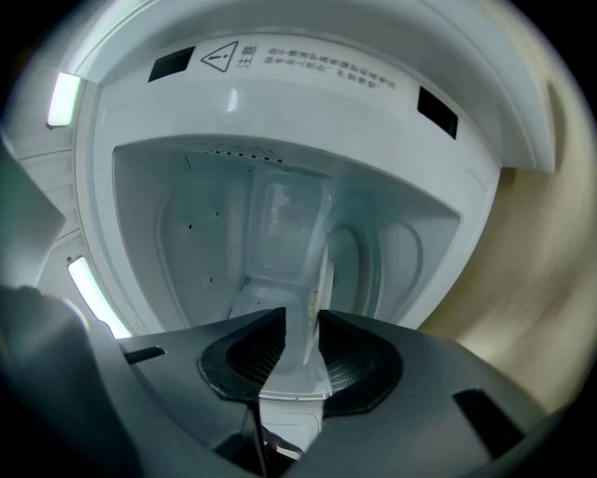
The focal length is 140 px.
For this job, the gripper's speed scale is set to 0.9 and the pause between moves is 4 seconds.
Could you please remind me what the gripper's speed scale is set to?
It is set to 0.9.
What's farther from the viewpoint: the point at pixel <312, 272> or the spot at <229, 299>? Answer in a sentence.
From the camera's viewpoint, the farther of the point at pixel <312, 272> and the spot at <229, 299> is the point at pixel <312, 272>.
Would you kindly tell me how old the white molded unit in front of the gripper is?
I'm sorry, but its age can't be told from this photo.
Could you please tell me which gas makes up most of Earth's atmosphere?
Nitrogen.
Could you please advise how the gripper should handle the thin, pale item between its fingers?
Hold it with a gentle, steady grip and move it slowly so it doesn't knock against the surrounding walls.
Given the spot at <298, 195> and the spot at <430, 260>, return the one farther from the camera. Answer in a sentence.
When the spot at <298, 195> and the spot at <430, 260> are compared by camera distance, the farther is the spot at <298, 195>.
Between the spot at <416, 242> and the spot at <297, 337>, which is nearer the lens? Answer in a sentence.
Of the spot at <297, 337> and the spot at <416, 242>, the lower depth value goes to the spot at <416, 242>.
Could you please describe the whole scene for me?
A wide-angle view shows a gripper with dark fingers reaching toward a white molded unit with a recessed interior. A warning triangle and printed text appear on the unit's rim. Bright light strips are visible on the left, and a blurred beige area is on the right.
